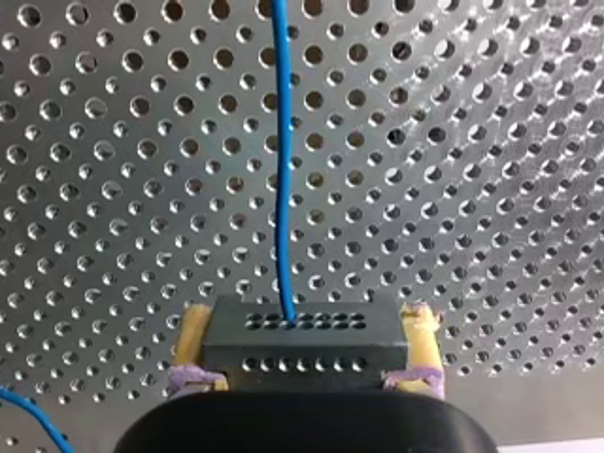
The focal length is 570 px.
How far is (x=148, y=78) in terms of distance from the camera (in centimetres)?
25.6

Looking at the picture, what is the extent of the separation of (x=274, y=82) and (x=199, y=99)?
0.035 m

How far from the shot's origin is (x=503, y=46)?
0.861ft

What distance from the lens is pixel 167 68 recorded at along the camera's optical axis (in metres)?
0.255

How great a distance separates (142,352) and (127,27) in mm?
175

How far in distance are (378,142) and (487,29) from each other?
6.9cm

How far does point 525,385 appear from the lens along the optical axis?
1.164 ft

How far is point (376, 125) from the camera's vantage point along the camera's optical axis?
27.4 cm

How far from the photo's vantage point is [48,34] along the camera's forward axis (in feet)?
0.803

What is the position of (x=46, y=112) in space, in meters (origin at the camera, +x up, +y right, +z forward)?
(0.052, -0.117, 0.261)

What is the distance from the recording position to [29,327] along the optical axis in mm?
310

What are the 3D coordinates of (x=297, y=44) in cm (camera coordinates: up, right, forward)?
(8.1, -0.2, 25.4)

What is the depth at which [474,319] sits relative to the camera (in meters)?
0.331

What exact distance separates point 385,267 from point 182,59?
14.9 cm

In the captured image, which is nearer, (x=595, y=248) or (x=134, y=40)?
(x=134, y=40)

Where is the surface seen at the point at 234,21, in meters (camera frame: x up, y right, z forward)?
(0.088, -0.029, 0.249)

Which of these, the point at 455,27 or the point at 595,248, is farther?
the point at 595,248

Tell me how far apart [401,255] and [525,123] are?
0.296 feet

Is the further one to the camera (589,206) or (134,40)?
(589,206)

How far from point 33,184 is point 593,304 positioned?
1.024 ft

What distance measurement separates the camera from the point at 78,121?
261mm
